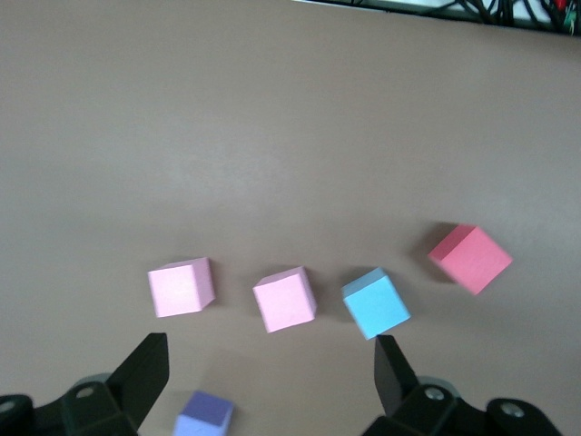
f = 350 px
- I need the light blue block at (376, 303) at the pink block at (182, 286). Do I move it left or right in the picture?
(A) left (B) right
- (A) left
- if the gripper stays where it is, does the red block at (471, 258) have to go left to line up with it?
(A) No (B) Yes
- (B) Yes
